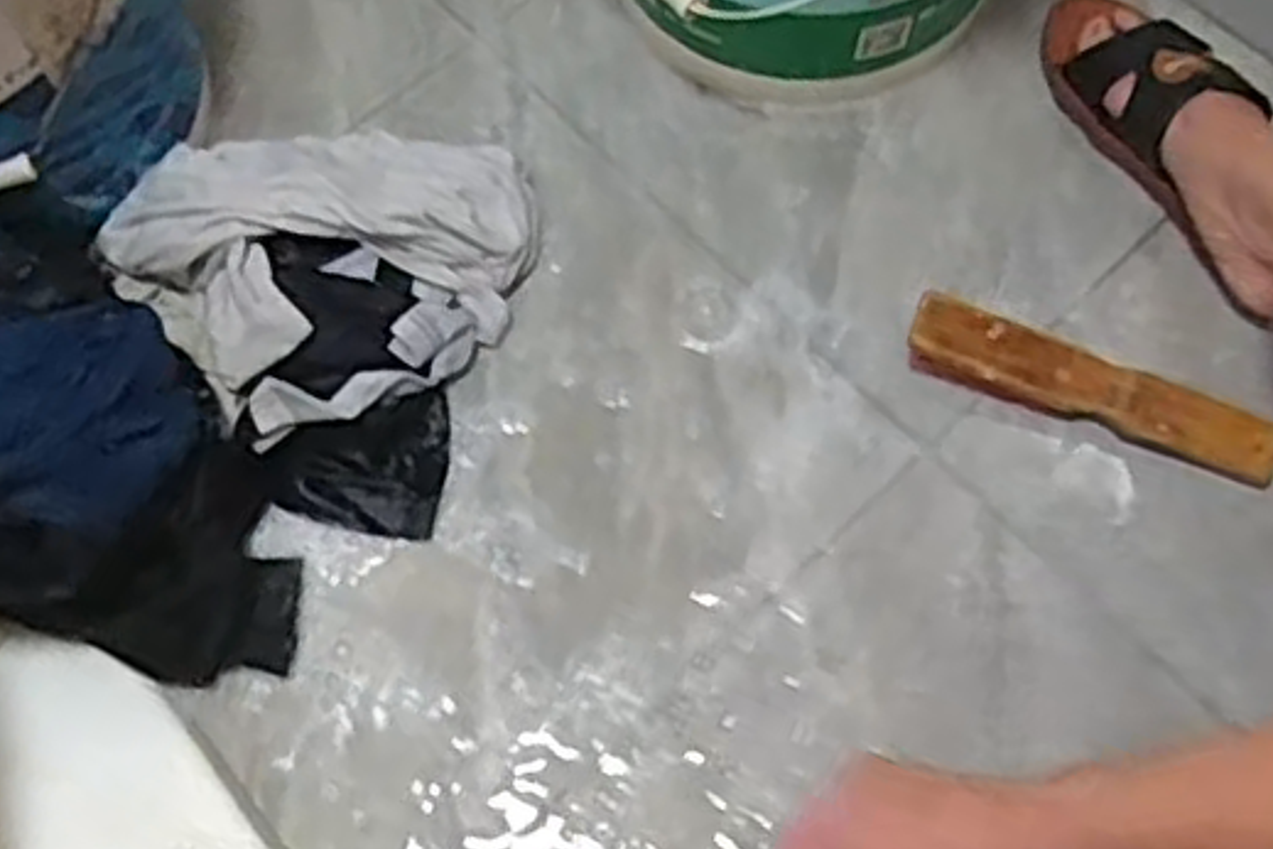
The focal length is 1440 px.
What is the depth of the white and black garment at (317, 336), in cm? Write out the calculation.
Endpoints: (96, 246), (539, 246)
True size ≈ 25.6 cm
Size in the image = 539 - 96 = 443 px
Depth = focal length · true size / size in the image = 1440 · 25.6 / 443 = 83.2 cm
